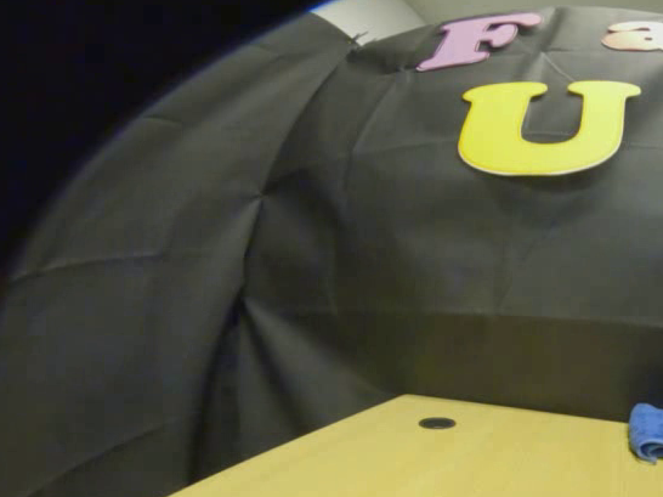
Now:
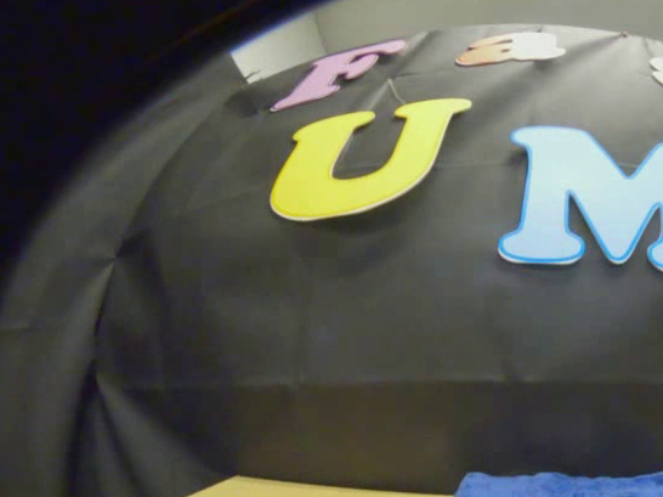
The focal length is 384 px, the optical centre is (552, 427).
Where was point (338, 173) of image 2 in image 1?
[527, 136]
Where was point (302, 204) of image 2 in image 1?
[496, 160]
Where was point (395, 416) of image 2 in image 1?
[585, 351]
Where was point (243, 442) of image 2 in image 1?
[421, 364]
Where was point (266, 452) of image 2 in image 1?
[446, 373]
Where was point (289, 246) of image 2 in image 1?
[487, 194]
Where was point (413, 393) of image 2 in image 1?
[604, 333]
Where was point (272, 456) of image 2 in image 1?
[452, 377]
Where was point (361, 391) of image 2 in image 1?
[556, 327]
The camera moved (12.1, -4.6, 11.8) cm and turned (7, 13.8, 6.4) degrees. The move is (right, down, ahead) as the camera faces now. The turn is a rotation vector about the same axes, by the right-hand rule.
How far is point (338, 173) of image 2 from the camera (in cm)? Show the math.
In image 1: (527, 136)
Lens distortion: too large to triangulate
Depth by eye ≈ 43.9 cm
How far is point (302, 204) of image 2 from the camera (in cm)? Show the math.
In image 1: (496, 160)
Lens distortion: too large to triangulate
Depth by eye ≈ 43.2 cm
